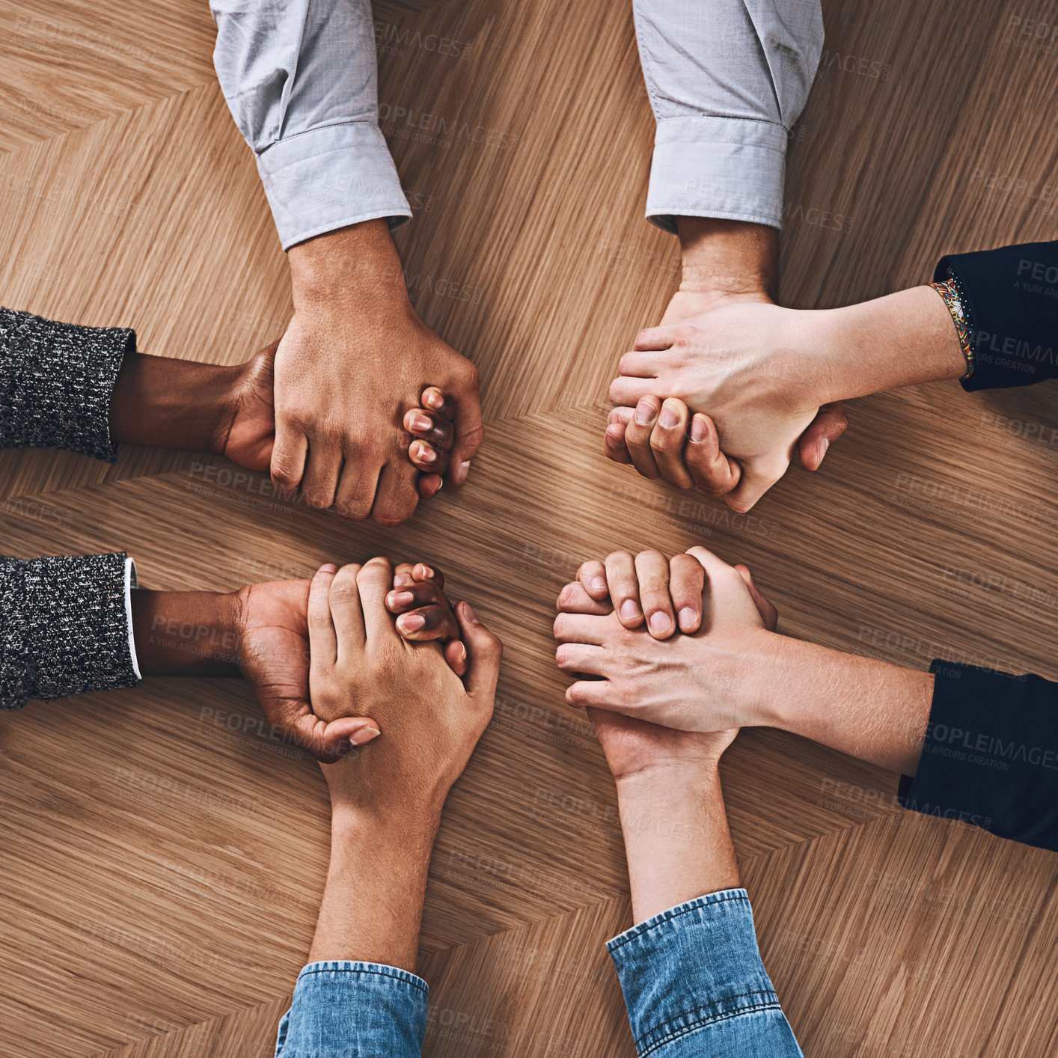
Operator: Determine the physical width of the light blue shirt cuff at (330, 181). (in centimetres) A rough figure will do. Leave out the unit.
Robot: 7
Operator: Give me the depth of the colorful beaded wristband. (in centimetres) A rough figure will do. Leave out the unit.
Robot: 58
